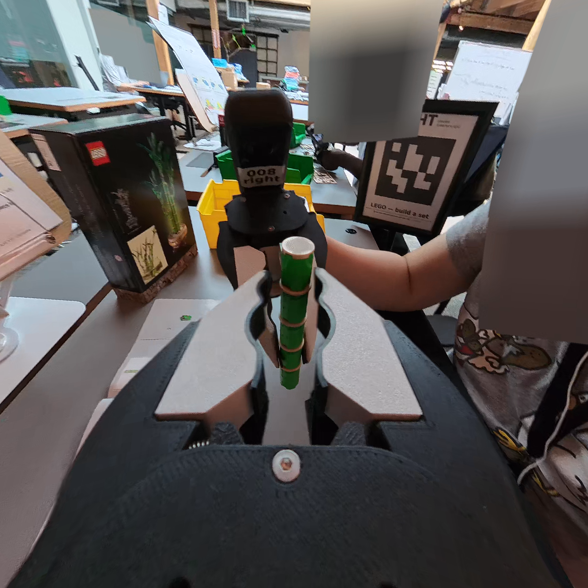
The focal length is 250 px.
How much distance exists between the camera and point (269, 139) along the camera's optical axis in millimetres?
175

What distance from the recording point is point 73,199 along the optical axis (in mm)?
333

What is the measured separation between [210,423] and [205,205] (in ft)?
2.008

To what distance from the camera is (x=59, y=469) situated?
25.9 cm

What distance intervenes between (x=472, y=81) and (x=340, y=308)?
4077 millimetres

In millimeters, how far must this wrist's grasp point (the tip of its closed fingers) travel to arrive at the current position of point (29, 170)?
434

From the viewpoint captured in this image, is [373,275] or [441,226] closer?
[373,275]

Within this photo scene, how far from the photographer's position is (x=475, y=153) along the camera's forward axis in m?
0.544

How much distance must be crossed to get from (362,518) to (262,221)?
0.205 meters

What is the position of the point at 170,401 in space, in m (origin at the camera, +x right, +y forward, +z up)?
(-0.033, 0.067, -0.029)

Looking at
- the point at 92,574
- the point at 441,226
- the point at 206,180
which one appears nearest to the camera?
the point at 92,574

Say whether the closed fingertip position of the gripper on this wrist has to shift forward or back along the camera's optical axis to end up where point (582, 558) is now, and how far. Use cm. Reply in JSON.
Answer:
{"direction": "forward", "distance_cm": 10.5}

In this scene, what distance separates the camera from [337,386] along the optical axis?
7.0 cm

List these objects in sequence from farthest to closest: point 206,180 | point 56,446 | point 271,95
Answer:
point 206,180 → point 56,446 → point 271,95

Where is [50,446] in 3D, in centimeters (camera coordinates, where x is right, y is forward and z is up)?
(-27.0, 27.3, -16.9)

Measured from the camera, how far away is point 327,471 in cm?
4.9

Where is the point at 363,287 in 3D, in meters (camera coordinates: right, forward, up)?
(0.114, 0.407, 0.011)

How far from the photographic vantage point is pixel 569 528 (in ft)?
0.847

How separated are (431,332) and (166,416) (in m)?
0.457

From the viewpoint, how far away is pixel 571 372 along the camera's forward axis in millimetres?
254

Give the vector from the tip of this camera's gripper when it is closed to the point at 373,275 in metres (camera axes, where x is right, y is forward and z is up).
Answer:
(0.131, 0.250, 0.016)

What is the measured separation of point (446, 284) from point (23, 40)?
651.1cm

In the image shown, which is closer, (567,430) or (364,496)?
(364,496)

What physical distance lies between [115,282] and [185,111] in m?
4.889

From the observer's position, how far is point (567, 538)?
261 millimetres

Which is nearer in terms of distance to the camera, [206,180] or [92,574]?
[92,574]

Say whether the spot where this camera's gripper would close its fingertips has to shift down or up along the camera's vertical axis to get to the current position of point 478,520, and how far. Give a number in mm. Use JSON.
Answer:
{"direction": "down", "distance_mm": 55}
